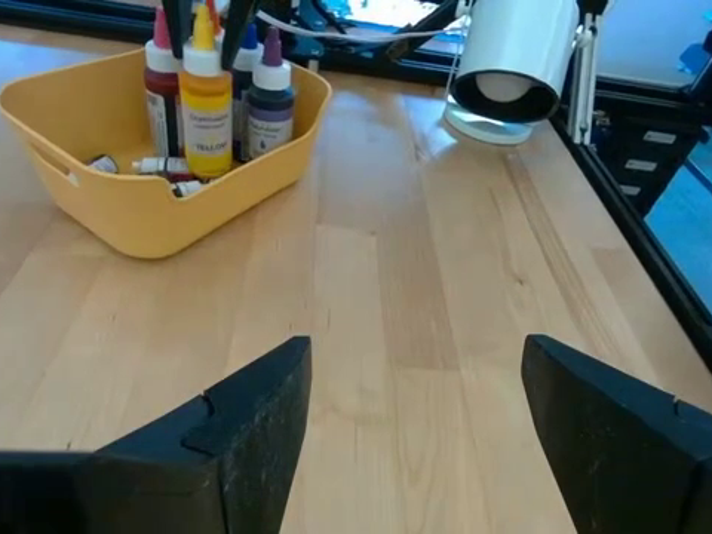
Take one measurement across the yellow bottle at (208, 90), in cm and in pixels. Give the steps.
Physical span ≈ 3.4 cm
Opposite edges: (179, 92), (231, 89)
Span in the image = √((231 − 179)² + (92 − 89)²) = 52 px
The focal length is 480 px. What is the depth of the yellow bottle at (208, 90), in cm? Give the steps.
Depth = focal length × physical span / span in the image = 480 × 3.4 / 52 = 31.4 cm
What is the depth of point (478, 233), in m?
0.403
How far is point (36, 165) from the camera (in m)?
0.303
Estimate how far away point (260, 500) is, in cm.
7.4
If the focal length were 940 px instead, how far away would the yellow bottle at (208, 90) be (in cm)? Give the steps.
Depth = focal length × physical span / span in the image = 940 × 3.4 / 52 = 61.5 cm
